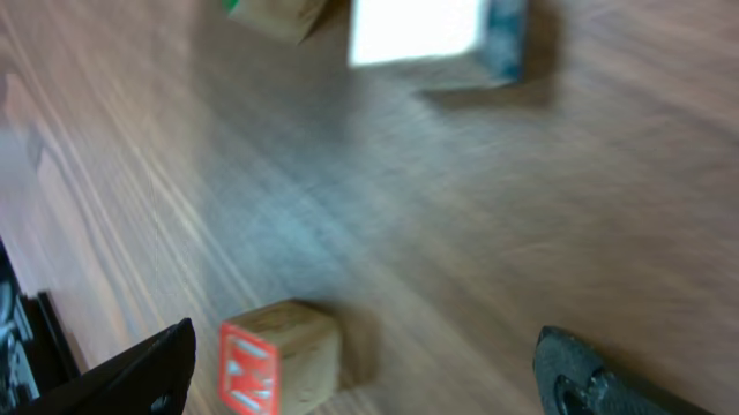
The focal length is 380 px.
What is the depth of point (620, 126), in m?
0.082
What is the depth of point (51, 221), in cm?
31.3
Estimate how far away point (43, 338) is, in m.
0.308
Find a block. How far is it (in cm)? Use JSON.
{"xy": [281, 340], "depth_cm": 11.7}
